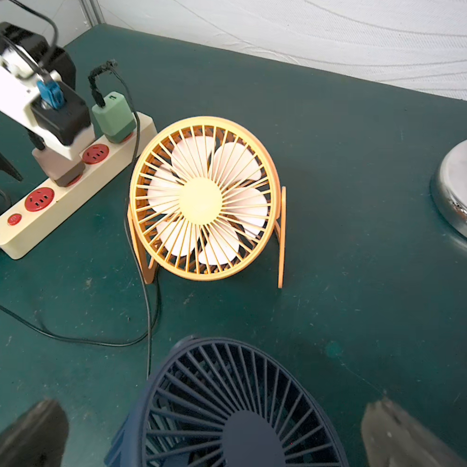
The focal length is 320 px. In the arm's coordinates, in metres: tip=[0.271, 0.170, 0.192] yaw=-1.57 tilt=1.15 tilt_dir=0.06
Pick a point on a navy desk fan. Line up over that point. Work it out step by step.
Navy desk fan: pixel (250, 442)
Where the gripper would land: (226, 457)
Gap right in the picture ≈ 0.012 m
Gap up in the picture ≈ 0.008 m
Picture right, in the arm's axes = (cos(yaw), sin(yaw)) = (cos(-1.57), sin(-1.57)) = (0.001, -1.000)
Picture up, in the arm's axes = (-sin(yaw), cos(yaw)) = (1.000, 0.001)
Move = gap right × picture right + gap up × picture up = 0.012 × (0.001, -1.000) + 0.008 × (1.000, 0.001) = (0.008, -0.012) m
Goal = tip + move = (0.271, 0.170) + (0.008, -0.012) = (0.279, 0.158) m
Distance to move = √(0.008² + (-0.012)²) = 0.014 m
Lined up before moving (within 0.02 m)? 0.014 < 0.02, so yes
